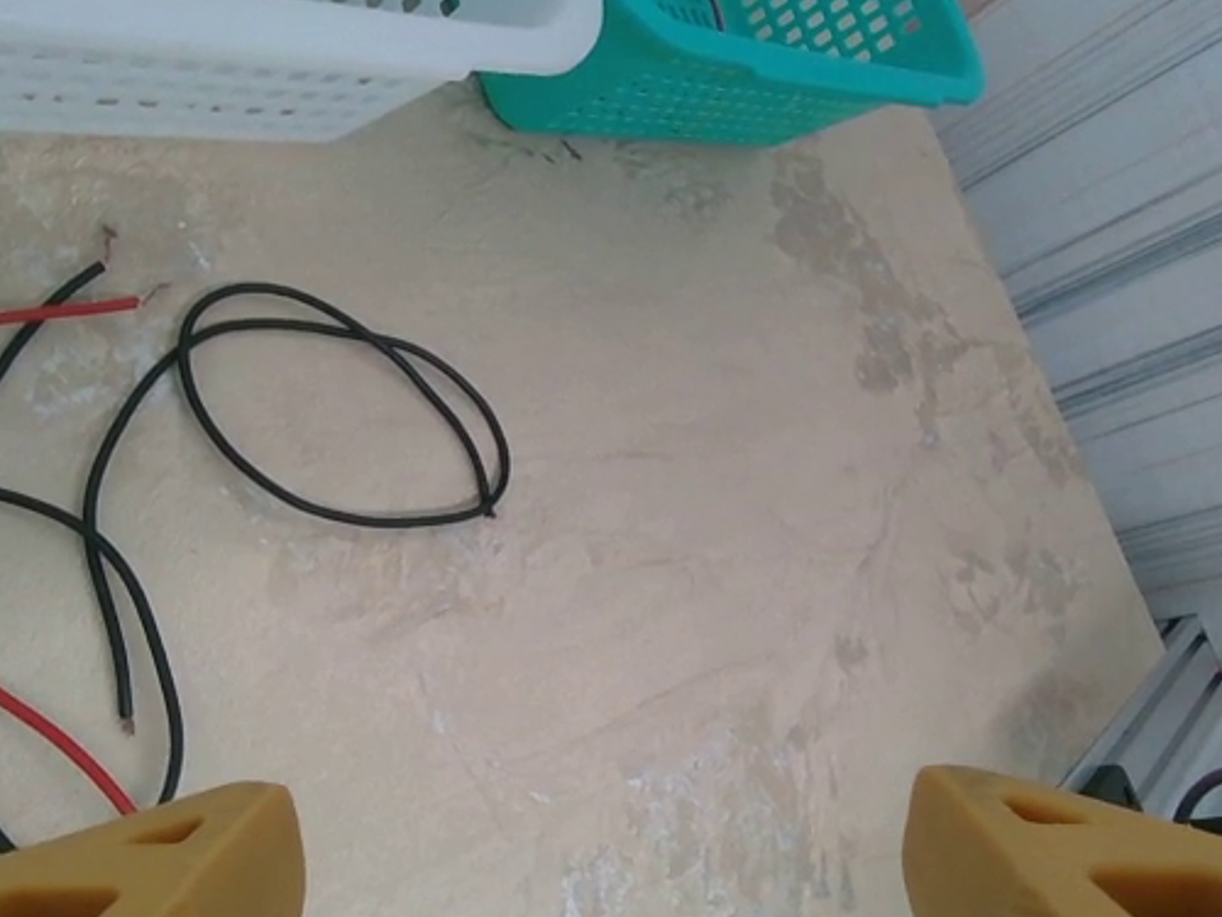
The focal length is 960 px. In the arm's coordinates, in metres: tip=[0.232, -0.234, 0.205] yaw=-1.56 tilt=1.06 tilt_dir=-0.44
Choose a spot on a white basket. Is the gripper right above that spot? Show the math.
White basket: pixel (250, 8)
Where the gripper would land: (108, 874)
Offset right in the picture: about -0.033 m (as if seen from straight overhead; perspective puts the point's pixel right of the landing spot)
Offset up in the picture: about 0.166 m
Picture right, in the arm's axes = (cos(yaw), sin(yaw)) = (cos(-1.56), sin(-1.56)) = (0.011, -1.000)
Picture up, in the arm's axes = (-sin(yaw), cos(yaw)) = (1.000, 0.011)
Move = offset right * picture right + offset up * picture up = -0.033 * (0.011, -1.000) + 0.166 * (1.000, 0.011) = (0.166, 0.035) m
Target = tip + move = (0.232, -0.234) + (0.166, 0.035) = (0.398, -0.199) m
Length of the move = sqrt(0.166^2 + 0.035^2) = 0.170 m
Lined up (within 0.02 m)? 0.170 >= 0.02, so no
